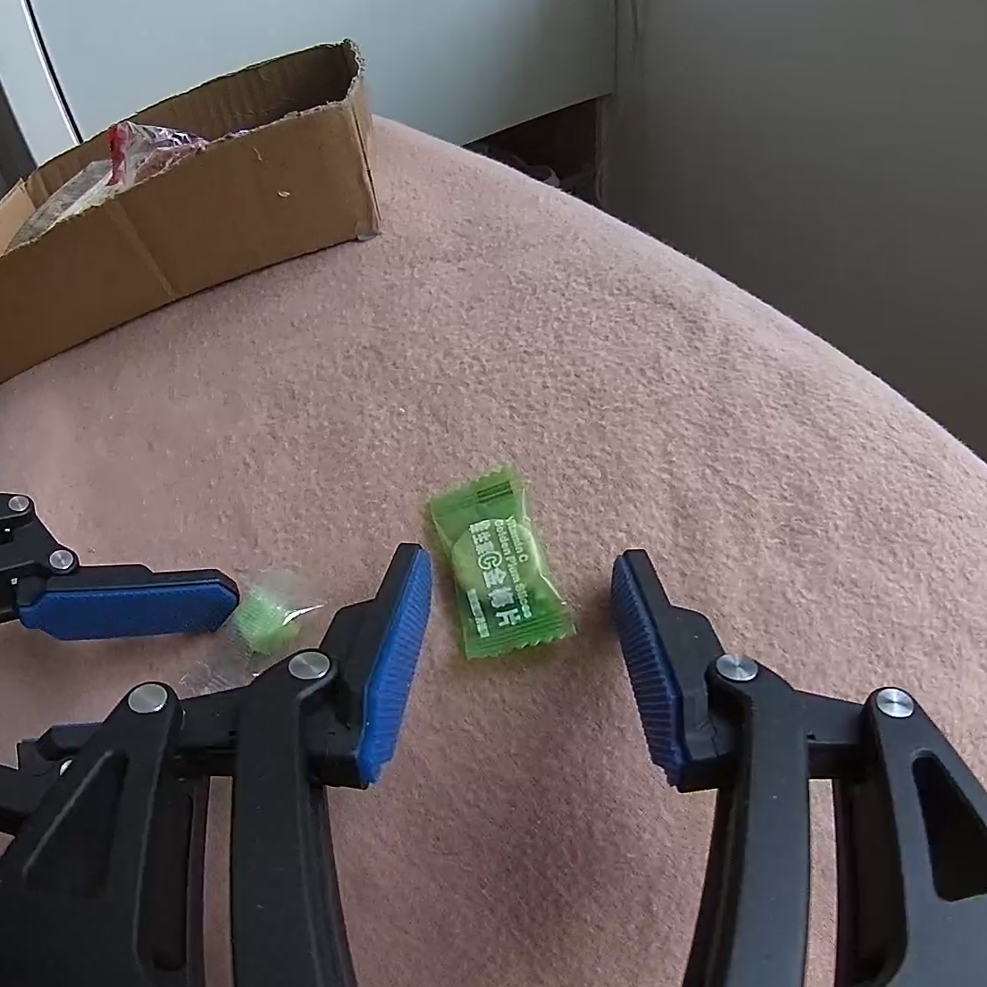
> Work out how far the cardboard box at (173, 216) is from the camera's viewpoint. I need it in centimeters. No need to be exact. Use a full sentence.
The depth of the cardboard box at (173, 216) is 18cm.
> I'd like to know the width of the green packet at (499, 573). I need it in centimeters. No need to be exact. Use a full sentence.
From the image, the width of the green packet at (499, 573) is estimated at 2cm.
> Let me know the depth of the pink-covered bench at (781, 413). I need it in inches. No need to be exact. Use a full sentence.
The pink-covered bench at (781, 413) sits 6in from the camera.
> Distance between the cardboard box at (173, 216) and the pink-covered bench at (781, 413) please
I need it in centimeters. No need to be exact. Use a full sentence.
The distance from the cardboard box at (173, 216) to the pink-covered bench at (781, 413) is 23cm.
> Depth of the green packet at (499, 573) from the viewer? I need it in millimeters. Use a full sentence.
Along the camera's viewing axis, the green packet at (499, 573) is 127mm out.
